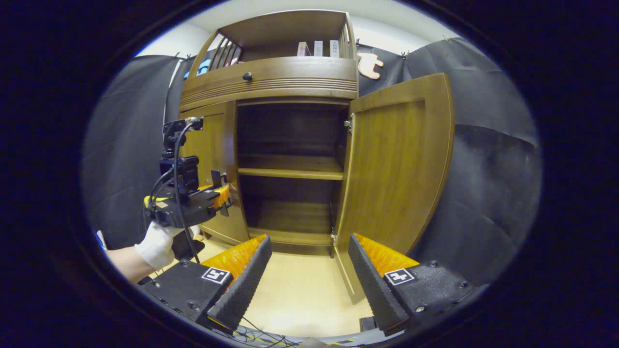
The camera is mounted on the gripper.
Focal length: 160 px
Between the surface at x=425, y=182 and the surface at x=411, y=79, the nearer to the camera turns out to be the surface at x=425, y=182.
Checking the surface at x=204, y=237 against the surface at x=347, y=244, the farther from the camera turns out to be the surface at x=204, y=237.
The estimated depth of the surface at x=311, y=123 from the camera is 589 millimeters.
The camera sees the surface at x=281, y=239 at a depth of 452 millimeters.
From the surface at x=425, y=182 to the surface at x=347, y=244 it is 274 millimeters.
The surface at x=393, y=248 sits 164 millimeters from the camera.
